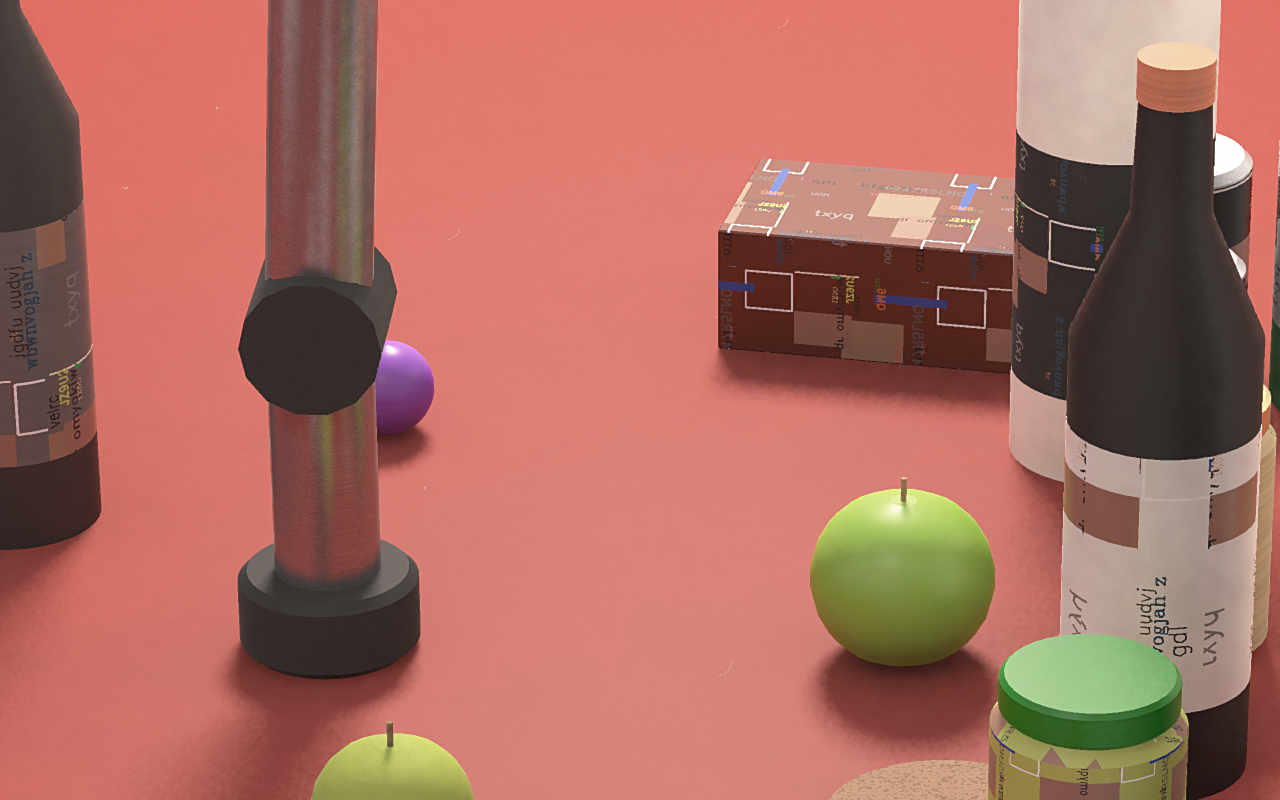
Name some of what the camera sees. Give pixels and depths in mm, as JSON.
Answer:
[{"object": "bottle", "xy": [1169, 426], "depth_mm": 1963}]

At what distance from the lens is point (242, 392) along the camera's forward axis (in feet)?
7.871

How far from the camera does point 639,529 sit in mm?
2262

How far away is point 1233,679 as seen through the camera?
6.635 ft

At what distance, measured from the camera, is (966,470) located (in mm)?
2314

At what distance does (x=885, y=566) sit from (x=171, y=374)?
46.0cm

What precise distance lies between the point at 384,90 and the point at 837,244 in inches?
17.00

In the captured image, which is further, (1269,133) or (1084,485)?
(1269,133)

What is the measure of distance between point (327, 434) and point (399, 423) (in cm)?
23.8

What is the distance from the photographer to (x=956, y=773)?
2.047 metres

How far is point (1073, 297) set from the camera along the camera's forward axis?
2264 mm

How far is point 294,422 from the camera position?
210.2 cm

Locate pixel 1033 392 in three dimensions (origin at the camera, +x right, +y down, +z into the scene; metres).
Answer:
(0.176, -0.003, 2.298)

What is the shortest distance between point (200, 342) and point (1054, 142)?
45.2 centimetres

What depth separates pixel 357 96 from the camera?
2046 mm

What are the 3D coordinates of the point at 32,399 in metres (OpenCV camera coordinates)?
(-0.263, 0.000, 2.222)

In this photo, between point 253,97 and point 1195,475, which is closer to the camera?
point 1195,475

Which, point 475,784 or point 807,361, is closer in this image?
point 475,784
